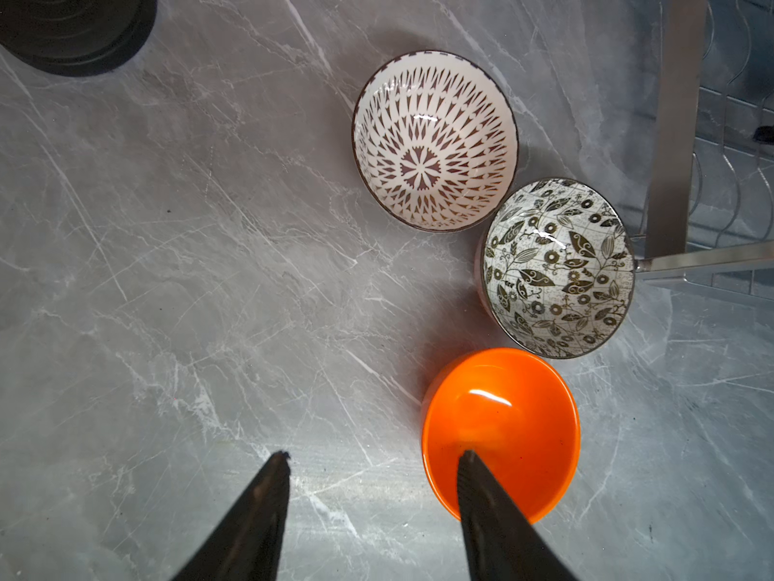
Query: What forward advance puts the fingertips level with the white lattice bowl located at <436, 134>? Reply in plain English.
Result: Roughly 8.5 in ahead of the tips.
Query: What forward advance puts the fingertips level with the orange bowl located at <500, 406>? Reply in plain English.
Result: Roughly 4.8 in ahead of the tips.
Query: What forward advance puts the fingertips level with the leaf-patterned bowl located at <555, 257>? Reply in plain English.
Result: Roughly 7.4 in ahead of the tips.
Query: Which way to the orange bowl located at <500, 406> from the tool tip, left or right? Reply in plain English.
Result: Right for the orange bowl located at <500, 406>.
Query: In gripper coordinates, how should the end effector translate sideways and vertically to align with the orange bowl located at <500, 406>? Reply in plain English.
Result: In gripper coordinates, pointing the fingers straight at the orange bowl located at <500, 406> calls for a shift of 3.8 in to the right and 4.0 in down.
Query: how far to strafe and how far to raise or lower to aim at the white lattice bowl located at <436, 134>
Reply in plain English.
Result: Shift it 1.9 in to the right and 2.8 in up.
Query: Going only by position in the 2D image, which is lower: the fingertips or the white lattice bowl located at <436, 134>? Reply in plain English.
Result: In the 2D image, the fingertips appear lower than the white lattice bowl located at <436, 134>.
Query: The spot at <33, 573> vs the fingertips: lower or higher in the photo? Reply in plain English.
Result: In the photo, the spot at <33, 573> appears lower than the fingertips.
